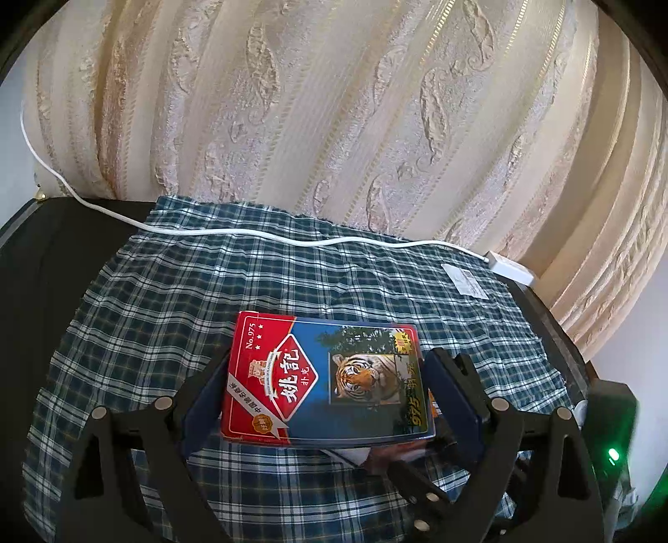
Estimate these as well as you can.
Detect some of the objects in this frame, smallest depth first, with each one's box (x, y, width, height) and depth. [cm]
- plaid cloth: [23, 197, 547, 345]; 19.4 cm
- white power strip: [486, 251, 51, 35]; 47.3 cm

